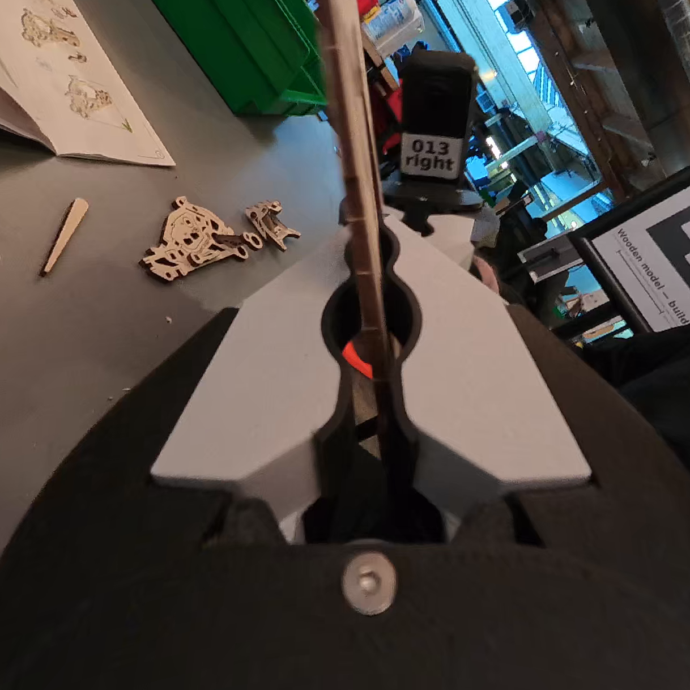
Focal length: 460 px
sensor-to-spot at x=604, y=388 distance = 0.076 m
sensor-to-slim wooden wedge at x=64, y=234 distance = 0.210 m
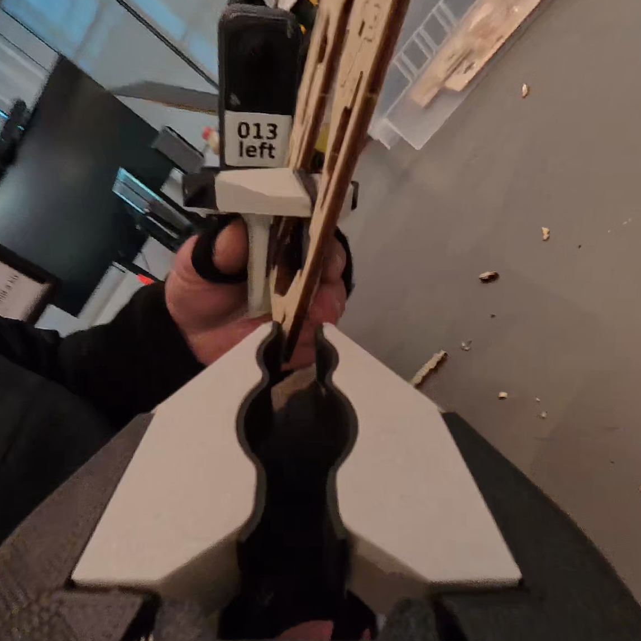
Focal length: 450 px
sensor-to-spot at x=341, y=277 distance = 0.246 m
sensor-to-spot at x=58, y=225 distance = 3.402 m
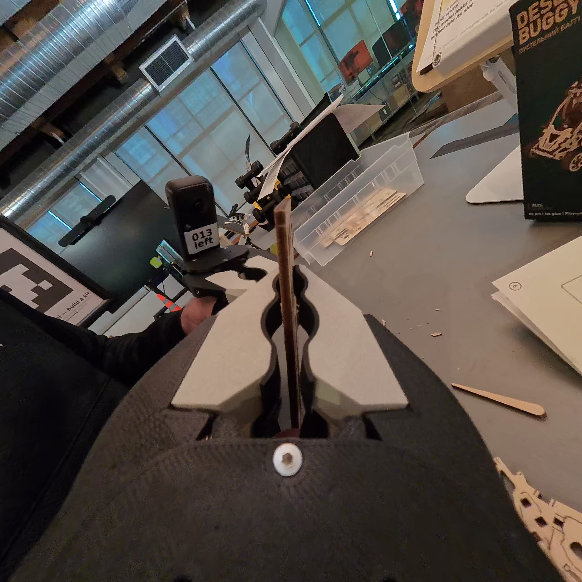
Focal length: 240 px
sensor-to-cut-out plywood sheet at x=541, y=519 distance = 0.125 m
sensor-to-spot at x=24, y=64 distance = 2.136 m
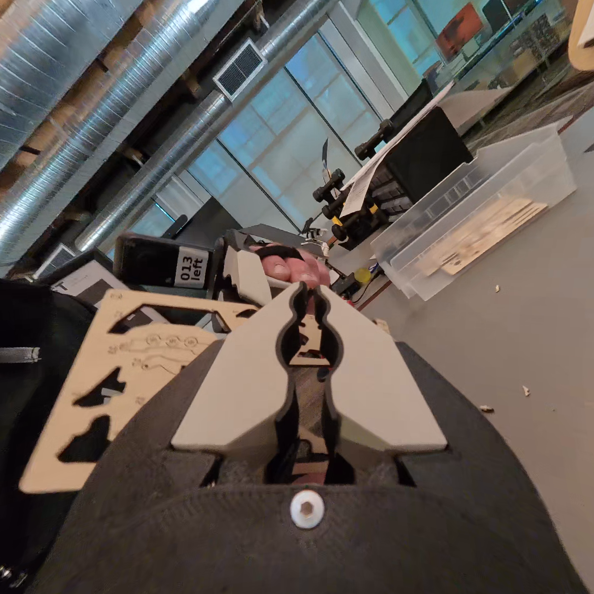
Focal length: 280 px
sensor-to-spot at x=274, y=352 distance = 0.089 m
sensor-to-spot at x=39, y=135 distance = 2.937 m
